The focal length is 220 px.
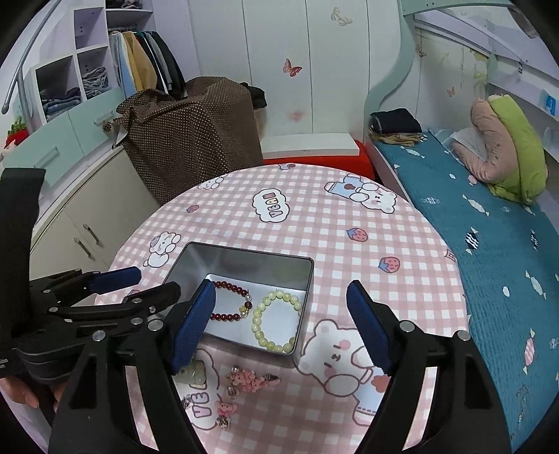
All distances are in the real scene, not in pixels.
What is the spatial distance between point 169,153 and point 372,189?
2.673 ft

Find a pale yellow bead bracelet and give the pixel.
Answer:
[273, 321]

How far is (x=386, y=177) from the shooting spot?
41.66 inches

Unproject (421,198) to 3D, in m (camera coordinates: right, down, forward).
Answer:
(0.605, -0.124, 0.769)

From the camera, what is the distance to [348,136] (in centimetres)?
135.2

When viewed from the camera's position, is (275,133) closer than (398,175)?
No

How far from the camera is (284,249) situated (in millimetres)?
301

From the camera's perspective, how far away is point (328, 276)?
0.259m

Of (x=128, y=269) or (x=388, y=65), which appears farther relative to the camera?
(x=388, y=65)

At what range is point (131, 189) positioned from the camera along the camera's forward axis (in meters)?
0.845

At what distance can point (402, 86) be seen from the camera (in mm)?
1071

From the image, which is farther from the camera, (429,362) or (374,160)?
(374,160)

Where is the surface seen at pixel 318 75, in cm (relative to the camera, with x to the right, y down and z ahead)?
(25.9, -99.7, 114.3)

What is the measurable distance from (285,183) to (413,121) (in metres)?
1.188

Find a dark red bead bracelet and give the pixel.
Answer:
[231, 287]

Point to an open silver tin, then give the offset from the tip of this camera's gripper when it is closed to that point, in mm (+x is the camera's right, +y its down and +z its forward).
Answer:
(196, 258), offset (-102, 1, 117)

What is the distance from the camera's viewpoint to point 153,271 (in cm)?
29.2

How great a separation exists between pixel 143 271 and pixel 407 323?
0.355m

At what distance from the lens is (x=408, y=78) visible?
101.7 cm

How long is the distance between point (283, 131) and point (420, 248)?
4.593 feet

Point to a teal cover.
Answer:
(489, 244)
